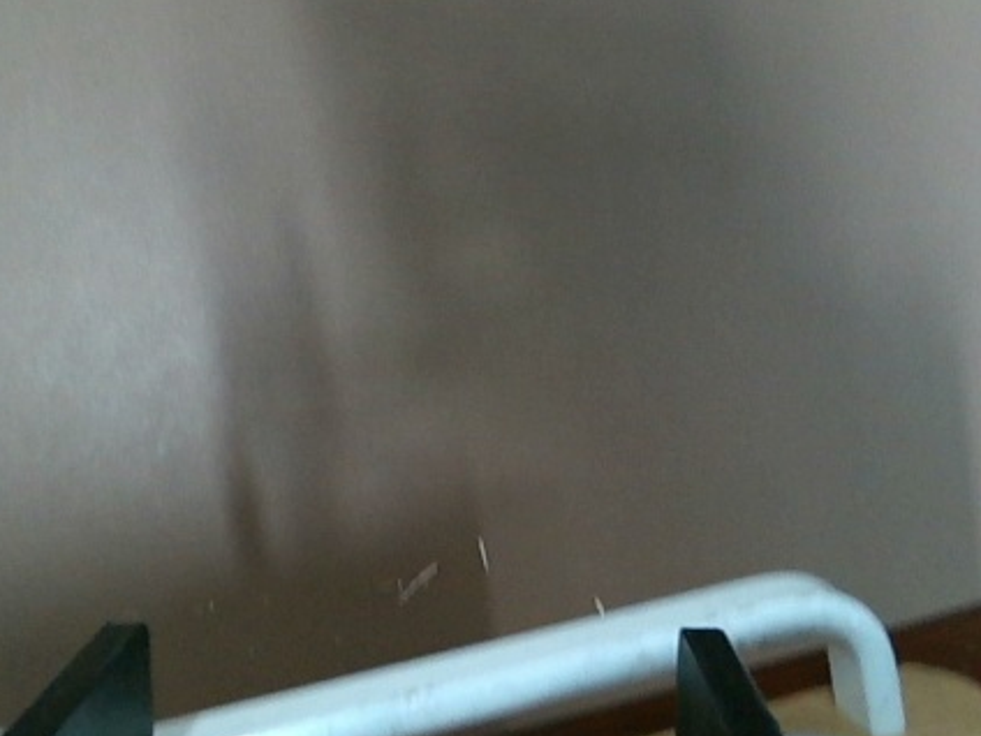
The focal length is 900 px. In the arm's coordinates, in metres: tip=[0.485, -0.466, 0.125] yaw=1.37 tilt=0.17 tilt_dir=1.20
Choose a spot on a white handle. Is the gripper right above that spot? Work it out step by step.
White handle: at (510, 681)
Spot straight below the gripper: (372, 452)
Offset right in the image ≈ 0.018 m
Offset up in the image ≈ -0.011 m
Image right, in the arm's axes = (cos(yaw), sin(yaw)) = (cos(1.37), sin(1.37)) = (0.199, 0.980)
Image up, in the arm's axes = (-sin(yaw), cos(yaw)) = (-0.980, 0.199)
Move = offset right * image right + offset up * image up = 0.018 * (0.199, 0.980) + (-0.011) * (-0.980, 0.199) = (0.014, 0.015) m
Target = tip + move = (0.485, -0.466) + (0.014, 0.015) = (0.499, -0.451) m
Length of the move = sqrt(0.014^2 + 0.015^2) = 0.021 m
Lined up (within 0.02 m)? 0.021 >= 0.02, so no
